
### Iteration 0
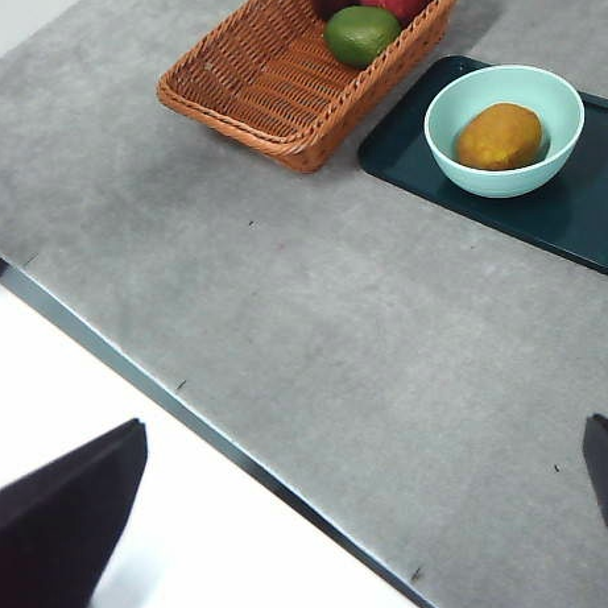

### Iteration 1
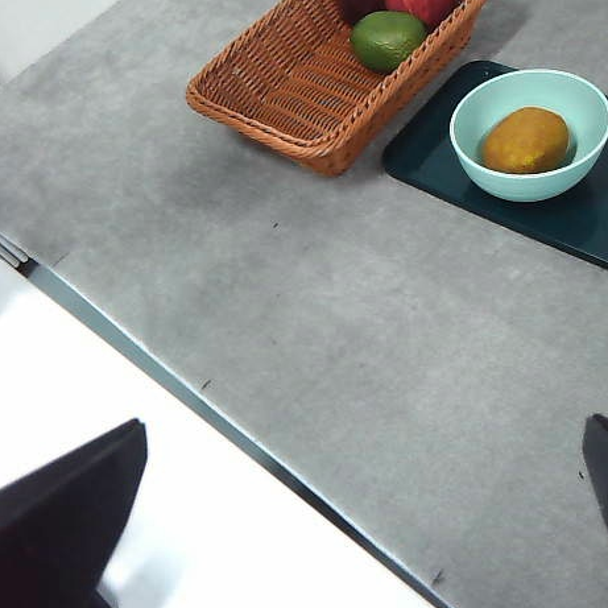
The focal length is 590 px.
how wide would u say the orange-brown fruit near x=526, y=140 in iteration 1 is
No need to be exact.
Close to 0.06 m.
